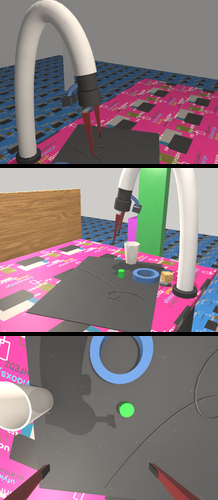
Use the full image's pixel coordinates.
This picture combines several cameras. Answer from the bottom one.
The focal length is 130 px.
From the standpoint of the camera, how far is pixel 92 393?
0.277 metres

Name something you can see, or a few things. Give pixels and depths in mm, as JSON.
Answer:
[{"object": "cup", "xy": [15, 404], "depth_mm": 240}, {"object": "cylinder", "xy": [126, 409], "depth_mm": 252}]

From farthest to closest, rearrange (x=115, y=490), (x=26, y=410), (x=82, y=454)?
(x=115, y=490) > (x=82, y=454) > (x=26, y=410)

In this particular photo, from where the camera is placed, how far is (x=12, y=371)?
273 mm

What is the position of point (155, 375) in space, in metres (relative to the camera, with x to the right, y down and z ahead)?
(0.090, -0.083, 0.265)

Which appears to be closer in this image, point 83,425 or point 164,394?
point 164,394

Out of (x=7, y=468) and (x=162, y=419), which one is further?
(x=7, y=468)

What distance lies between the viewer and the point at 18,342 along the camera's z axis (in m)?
0.258

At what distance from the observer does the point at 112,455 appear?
310 millimetres

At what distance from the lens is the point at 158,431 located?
29.2 cm

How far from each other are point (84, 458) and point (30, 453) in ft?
0.459

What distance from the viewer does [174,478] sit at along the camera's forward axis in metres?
0.318

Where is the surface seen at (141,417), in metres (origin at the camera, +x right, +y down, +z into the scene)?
(0.067, -0.001, 0.286)

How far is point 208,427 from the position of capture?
11.28 inches

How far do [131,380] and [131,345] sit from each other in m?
0.068

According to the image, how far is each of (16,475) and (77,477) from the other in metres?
0.171

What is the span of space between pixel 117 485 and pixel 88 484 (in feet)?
0.237

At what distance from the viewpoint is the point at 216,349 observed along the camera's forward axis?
252mm
